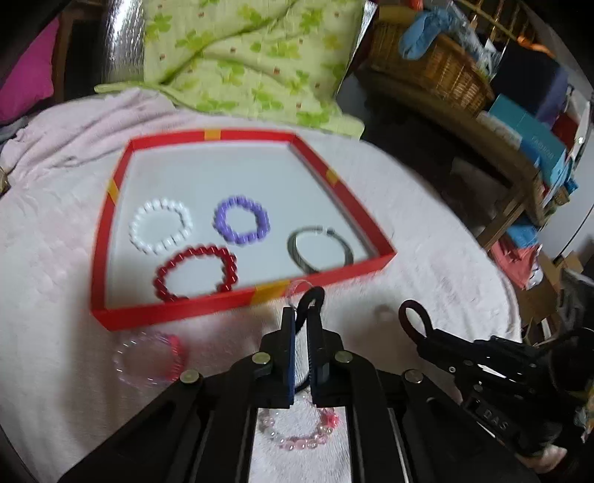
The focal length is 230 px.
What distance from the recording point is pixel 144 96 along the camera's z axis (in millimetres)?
294

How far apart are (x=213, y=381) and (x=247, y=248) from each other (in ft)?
0.45

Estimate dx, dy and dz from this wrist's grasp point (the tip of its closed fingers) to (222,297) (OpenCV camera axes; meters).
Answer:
(-0.047, -0.008, 0.007)

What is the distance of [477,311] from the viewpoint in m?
0.25

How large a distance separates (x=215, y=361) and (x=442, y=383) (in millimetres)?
204

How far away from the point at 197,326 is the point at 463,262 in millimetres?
418

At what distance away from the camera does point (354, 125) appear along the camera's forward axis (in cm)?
59.7

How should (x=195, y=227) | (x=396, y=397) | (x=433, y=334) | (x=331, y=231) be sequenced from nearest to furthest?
(x=396, y=397)
(x=433, y=334)
(x=195, y=227)
(x=331, y=231)

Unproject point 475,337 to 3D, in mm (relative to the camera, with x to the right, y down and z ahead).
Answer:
(234, 107, 216)

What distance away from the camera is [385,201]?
36.0cm

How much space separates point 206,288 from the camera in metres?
0.16

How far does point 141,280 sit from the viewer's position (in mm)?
147

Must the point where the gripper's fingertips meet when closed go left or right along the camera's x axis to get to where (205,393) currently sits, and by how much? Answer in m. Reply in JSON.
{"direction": "left", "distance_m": 0.031}

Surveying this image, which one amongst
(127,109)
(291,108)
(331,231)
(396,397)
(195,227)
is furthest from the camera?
(291,108)

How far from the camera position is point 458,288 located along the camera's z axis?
27.2cm

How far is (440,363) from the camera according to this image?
0.455 feet

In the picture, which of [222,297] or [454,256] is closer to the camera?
[222,297]

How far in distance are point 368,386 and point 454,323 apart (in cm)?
23.7

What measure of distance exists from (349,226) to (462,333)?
19.8cm

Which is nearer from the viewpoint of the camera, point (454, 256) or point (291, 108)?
point (454, 256)

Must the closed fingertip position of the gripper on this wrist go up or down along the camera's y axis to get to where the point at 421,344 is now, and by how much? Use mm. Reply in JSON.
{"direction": "down", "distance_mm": 38}

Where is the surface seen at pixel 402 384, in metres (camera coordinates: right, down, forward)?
(0.036, 0.044, 0.063)

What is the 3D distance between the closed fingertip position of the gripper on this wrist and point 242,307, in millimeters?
51

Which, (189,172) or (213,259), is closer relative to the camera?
(213,259)

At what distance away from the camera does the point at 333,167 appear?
1.268 feet

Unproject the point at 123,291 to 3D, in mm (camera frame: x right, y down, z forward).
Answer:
(-133, 28, 136)

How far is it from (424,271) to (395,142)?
94.3 cm
